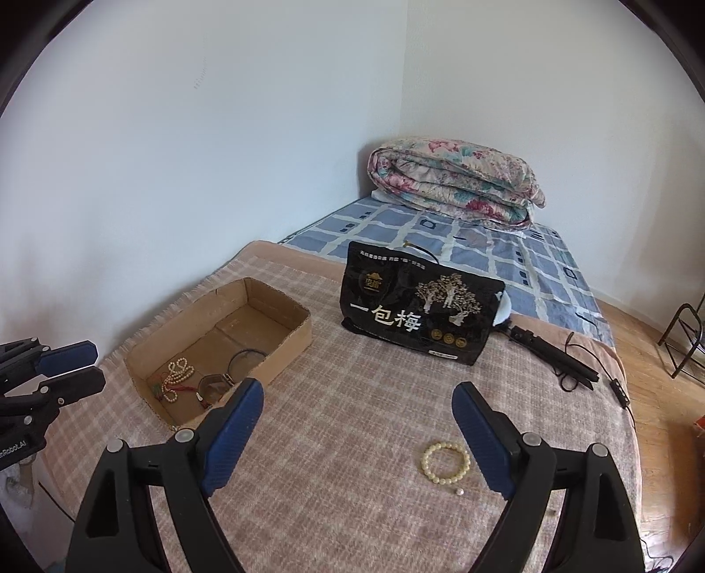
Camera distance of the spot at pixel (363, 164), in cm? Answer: 109.0
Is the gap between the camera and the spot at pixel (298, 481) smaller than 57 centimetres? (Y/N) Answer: Y
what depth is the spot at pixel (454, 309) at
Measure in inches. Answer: 14.7
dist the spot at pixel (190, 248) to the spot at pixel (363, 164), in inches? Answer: 34.6
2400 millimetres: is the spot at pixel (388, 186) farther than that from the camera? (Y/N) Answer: N
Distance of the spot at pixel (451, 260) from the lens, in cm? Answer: 72.5
